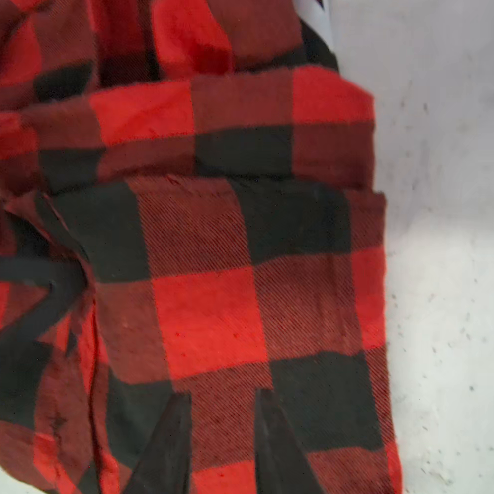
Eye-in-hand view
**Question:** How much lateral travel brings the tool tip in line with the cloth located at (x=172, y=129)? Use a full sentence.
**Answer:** The lateral shift required before the jaws line up with the cloth located at (x=172, y=129) is 1.8 centimeters to the left.

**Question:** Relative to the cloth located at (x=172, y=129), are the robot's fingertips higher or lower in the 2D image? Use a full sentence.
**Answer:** In the 2D image, the robot's fingertips appear lower than the cloth located at (x=172, y=129).

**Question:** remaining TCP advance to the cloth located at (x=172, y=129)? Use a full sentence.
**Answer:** Measured along the approach axis, the fingertips are short of the cloth located at (x=172, y=129) by 8.4 centimeters.

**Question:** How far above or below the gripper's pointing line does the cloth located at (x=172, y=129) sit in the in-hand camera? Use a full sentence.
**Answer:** In end-effector coordinates, the vertical delta from the gripper's pointing axis to the cloth located at (x=172, y=129) is 5.4 centimeters up.

